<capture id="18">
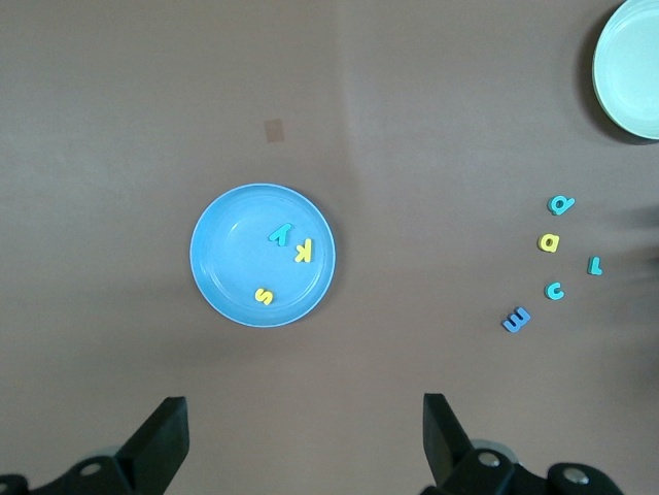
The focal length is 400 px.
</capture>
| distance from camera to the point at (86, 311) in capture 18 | 23 inches. |
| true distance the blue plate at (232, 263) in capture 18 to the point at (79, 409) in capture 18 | 13 inches. |
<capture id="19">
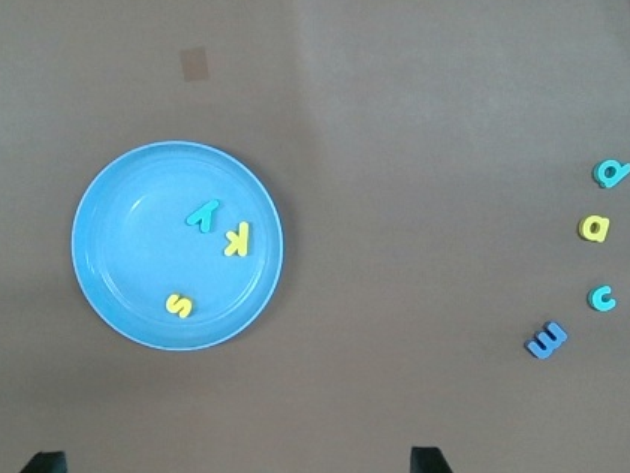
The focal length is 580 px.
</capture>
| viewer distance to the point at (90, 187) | 20 inches. |
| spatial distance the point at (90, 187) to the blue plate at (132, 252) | 3 inches. |
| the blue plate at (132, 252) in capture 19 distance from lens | 22 inches. |
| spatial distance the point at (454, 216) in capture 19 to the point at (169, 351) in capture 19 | 12 inches. |
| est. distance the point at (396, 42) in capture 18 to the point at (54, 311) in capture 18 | 24 inches. |
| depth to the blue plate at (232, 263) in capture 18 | 22 inches. |
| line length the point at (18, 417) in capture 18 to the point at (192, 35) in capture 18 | 24 inches. |
